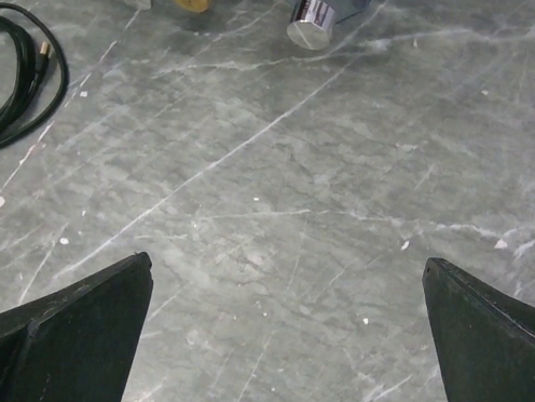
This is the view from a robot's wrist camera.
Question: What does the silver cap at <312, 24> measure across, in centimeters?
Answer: ~3 cm

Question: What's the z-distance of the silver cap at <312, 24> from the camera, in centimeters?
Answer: ~34 cm

